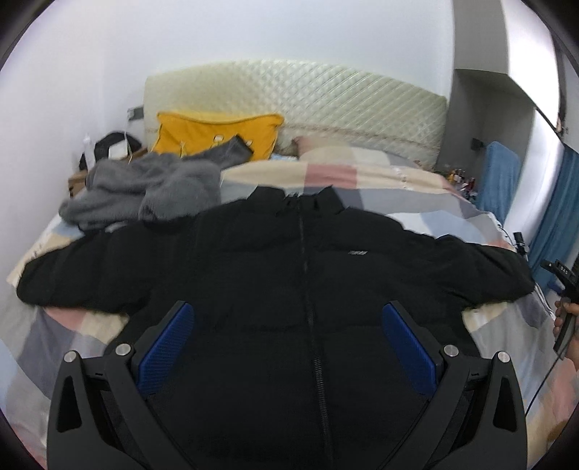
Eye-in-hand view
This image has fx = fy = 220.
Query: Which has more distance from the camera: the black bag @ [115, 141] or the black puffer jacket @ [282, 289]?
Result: the black bag
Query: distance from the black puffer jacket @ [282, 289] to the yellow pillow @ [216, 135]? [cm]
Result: around 84.6 cm
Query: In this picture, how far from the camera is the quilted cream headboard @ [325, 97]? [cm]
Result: around 91.5 cm
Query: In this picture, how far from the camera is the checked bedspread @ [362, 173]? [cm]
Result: around 73.9 cm
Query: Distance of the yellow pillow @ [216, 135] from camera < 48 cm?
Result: nope
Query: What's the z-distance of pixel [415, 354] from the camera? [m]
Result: around 0.071 m
